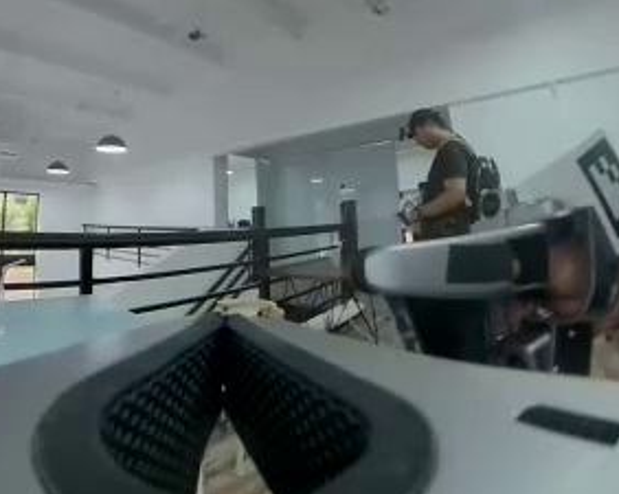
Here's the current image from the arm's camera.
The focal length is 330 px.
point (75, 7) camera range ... 2.59 m
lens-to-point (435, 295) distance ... 0.18 m
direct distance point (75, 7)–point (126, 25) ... 0.71 m
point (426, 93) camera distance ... 3.50 m
